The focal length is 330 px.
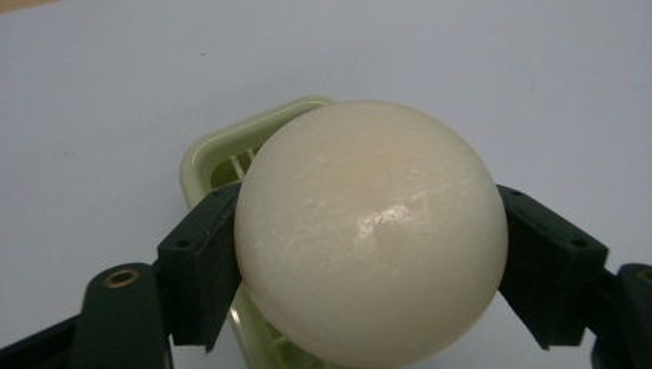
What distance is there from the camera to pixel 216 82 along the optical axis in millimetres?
208

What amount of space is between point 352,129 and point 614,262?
17.0 cm

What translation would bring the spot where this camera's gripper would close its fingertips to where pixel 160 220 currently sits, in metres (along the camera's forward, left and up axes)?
(0.057, 0.094, -0.012)

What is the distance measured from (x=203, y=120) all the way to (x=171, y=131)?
0.063ft

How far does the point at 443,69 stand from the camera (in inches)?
8.48

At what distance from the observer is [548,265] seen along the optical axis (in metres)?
0.070

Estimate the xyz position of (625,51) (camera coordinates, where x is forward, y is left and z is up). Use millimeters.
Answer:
(225, -205, 90)

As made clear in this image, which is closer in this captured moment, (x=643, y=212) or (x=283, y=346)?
(x=283, y=346)

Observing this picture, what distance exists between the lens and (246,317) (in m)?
0.123

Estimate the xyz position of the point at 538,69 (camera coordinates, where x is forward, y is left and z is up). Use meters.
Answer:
(0.217, -0.141, 0.075)

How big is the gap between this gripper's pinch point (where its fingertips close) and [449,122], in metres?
0.115

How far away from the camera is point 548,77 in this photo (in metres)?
0.214

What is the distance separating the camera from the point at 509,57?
0.221m

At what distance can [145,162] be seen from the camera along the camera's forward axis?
18.3 centimetres

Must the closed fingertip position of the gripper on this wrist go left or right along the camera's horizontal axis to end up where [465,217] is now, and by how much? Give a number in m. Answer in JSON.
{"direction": "right", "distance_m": 0.019}

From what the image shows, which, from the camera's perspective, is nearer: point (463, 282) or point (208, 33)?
point (463, 282)

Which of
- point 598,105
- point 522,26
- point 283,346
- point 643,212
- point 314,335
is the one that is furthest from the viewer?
point 522,26

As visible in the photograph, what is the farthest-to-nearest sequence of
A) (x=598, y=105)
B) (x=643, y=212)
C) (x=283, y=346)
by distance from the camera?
(x=598, y=105)
(x=643, y=212)
(x=283, y=346)

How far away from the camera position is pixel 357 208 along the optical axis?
6.8cm

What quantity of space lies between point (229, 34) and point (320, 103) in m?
0.108

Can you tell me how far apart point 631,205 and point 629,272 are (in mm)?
156

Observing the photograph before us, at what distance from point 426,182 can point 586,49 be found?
239mm

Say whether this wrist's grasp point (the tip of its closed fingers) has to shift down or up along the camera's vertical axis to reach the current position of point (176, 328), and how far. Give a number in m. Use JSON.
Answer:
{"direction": "down", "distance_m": 0.023}

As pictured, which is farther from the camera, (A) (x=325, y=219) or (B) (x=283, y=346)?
(B) (x=283, y=346)

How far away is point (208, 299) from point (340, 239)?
30 mm

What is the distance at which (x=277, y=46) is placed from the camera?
22.1cm

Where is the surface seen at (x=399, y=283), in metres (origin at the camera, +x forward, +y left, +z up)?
(0.065, -0.014, -0.019)
